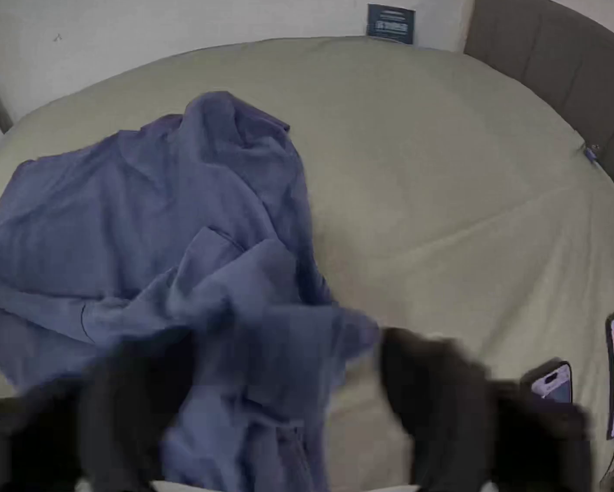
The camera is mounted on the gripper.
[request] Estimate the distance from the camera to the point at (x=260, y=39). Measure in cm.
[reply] 61.1 centimeters
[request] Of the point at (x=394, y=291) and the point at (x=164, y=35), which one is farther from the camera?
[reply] the point at (x=164, y=35)
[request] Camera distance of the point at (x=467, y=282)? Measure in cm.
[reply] 17.0 centimeters
